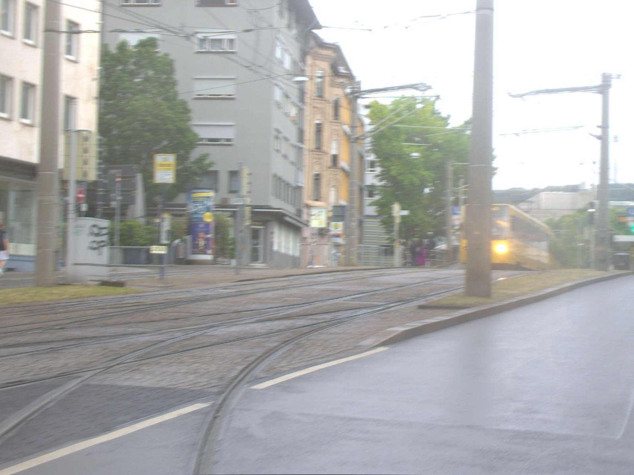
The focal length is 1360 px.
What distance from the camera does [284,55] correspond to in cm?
7820

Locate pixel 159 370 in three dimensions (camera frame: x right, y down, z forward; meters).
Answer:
(-1.57, 1.31, 13.46)

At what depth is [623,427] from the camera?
10904mm

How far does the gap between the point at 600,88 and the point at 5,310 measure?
115 ft

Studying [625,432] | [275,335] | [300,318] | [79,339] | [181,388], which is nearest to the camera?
[625,432]

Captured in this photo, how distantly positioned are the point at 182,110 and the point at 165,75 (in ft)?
8.38

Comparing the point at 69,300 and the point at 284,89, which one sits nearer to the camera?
the point at 69,300

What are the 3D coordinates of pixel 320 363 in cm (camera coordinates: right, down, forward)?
(4, 135, 1460)

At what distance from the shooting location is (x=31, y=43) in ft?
151

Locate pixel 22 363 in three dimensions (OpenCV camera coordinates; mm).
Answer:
(-3015, 1282, 13858)

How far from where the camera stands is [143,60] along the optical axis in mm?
73439

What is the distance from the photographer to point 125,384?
12393 millimetres

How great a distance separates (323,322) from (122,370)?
751 cm

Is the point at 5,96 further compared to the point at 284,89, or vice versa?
the point at 284,89

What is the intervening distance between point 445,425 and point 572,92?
4460 cm

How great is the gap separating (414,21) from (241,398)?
16.9m

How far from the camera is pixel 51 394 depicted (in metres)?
11.5

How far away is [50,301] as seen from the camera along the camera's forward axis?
1013 inches

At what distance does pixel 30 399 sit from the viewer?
11238mm

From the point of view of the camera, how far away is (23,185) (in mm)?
47434

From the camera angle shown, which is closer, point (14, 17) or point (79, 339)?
point (79, 339)

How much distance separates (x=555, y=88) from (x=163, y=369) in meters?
42.0

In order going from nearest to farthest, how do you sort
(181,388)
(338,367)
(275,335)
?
(181,388) → (338,367) → (275,335)
